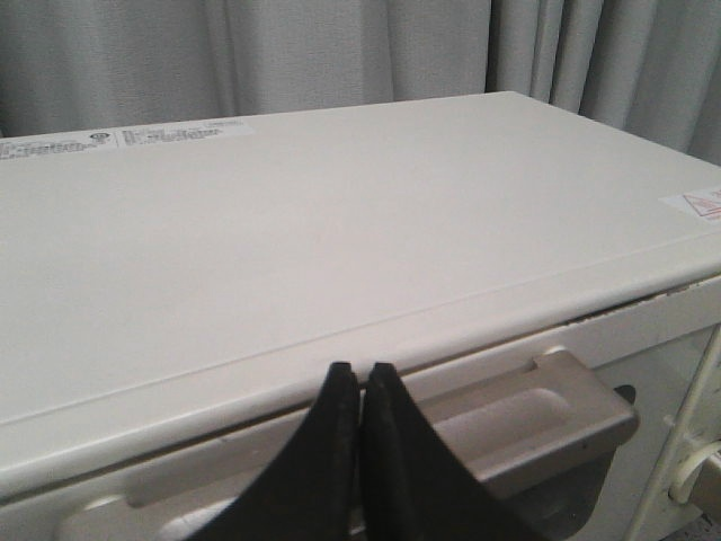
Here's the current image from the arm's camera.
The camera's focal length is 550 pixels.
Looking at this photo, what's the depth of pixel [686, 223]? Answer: 200 millimetres
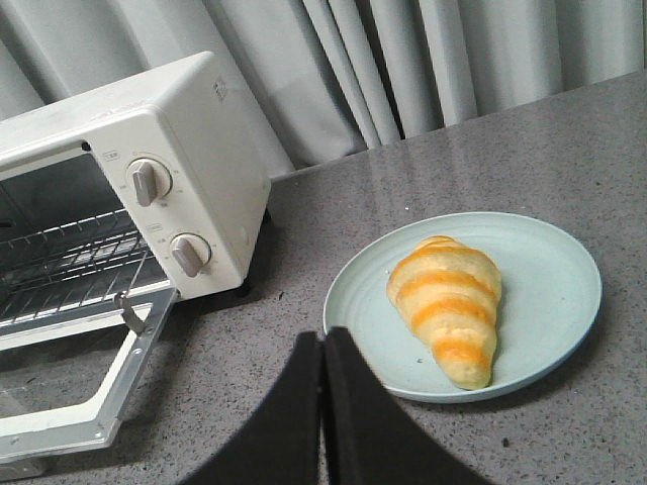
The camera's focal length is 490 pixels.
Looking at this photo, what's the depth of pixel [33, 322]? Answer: 499 millimetres
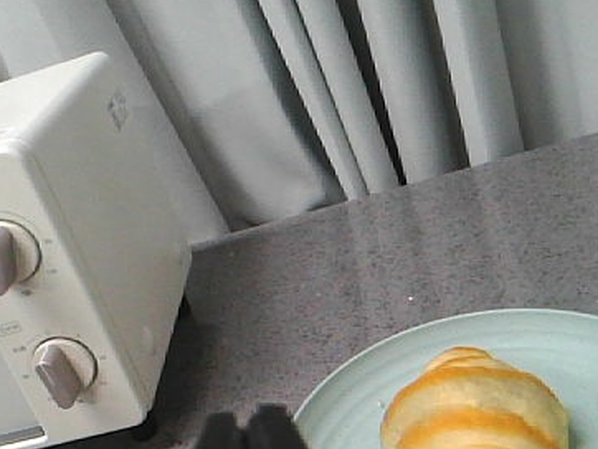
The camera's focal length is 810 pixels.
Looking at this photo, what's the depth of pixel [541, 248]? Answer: 555 millimetres
